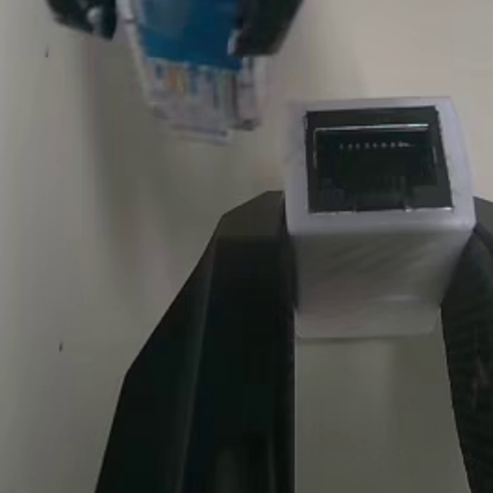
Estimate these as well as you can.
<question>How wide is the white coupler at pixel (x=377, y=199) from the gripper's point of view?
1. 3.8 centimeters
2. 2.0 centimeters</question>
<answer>2. 2.0 centimeters</answer>
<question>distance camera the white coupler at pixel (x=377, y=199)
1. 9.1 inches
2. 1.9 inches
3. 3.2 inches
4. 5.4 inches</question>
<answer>3. 3.2 inches</answer>
